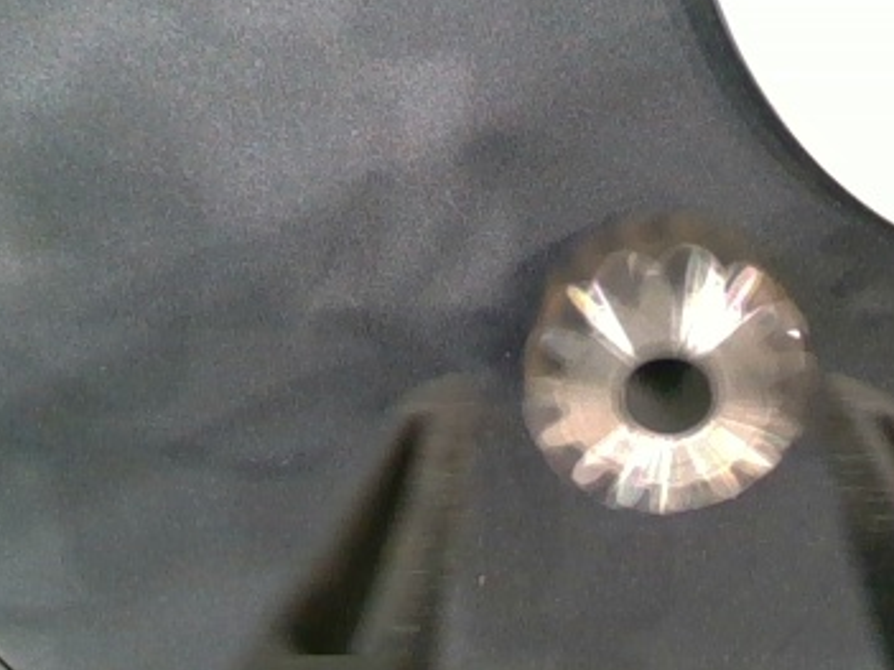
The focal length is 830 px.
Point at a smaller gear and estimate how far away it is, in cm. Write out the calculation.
Location: (668, 396)
Endpoints: (525, 379), (806, 379)
Span in pixels = 806 − 525 = 281 px
Actual span ≈ 3.9 cm
Depth = focal length × actual span / span in pixels = 830 × 3.9 / 281 = 11.5 cm
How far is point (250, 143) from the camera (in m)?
0.133
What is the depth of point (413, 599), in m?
0.084
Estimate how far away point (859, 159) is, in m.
0.123
